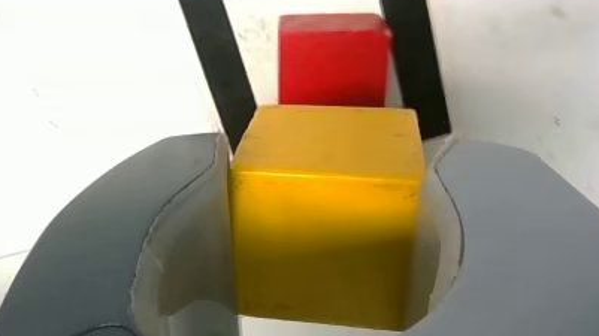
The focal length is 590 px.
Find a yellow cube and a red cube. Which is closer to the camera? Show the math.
Yellow cube: pixel (324, 178), depth ≈ 11.4 cm
Red cube: pixel (335, 54), depth ≈ 20.6 cm
Comparison: 11.4 < 20.6
Closer to the camera: yellow cube
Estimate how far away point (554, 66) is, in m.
0.242
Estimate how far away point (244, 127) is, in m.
0.269
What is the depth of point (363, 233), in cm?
11.6
